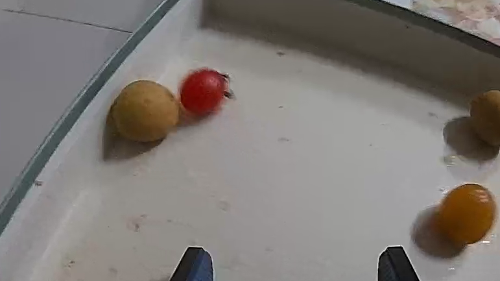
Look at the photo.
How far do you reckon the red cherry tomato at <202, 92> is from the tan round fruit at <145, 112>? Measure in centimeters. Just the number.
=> 2.6
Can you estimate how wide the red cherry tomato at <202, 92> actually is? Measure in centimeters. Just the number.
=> 2.0
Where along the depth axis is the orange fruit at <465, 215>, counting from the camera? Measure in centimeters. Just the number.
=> 13.8
